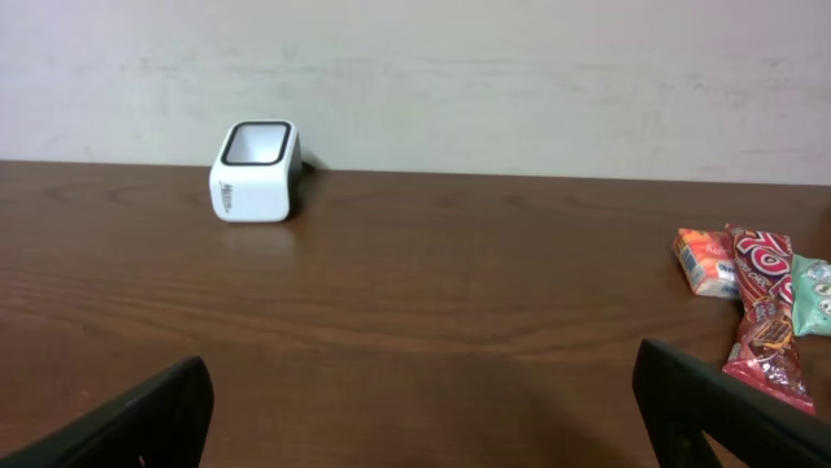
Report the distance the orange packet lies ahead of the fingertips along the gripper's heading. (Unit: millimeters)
286 mm from the fingertips.
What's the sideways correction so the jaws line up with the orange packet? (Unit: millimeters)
276 mm right, more or less.
